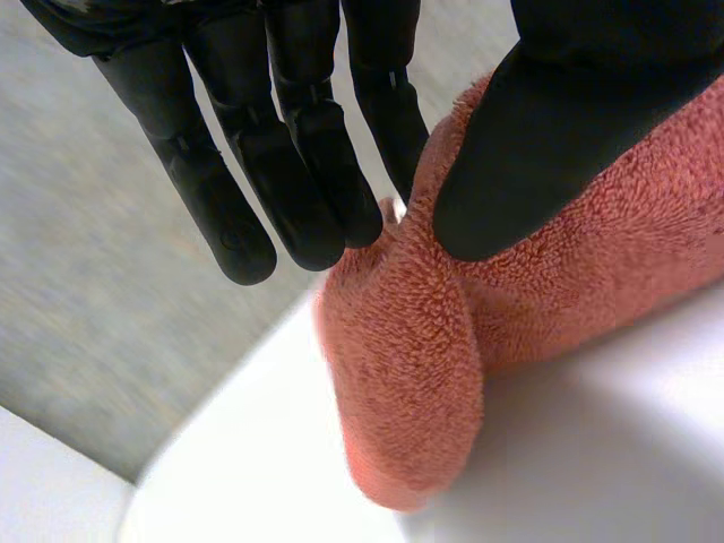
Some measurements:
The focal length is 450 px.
- At what distance from the camera does the surface at (77, 72) appear? In cm, please.
- around 45.2cm
- depth of the surface at (36, 407)
In cm, please.
- around 49.5cm
- Work out how far the surface at (628, 448) is from the camera's viewpoint. In cm, please.
- around 15.0cm
- Depth to the surface at (198, 372), please. In cm, please.
- around 54.2cm
- What's the distance to the surface at (65, 451) from the camera position? In cm, please.
- around 48.7cm
- Distance of the surface at (273, 419) from the lens? In cm, please.
- around 37.1cm
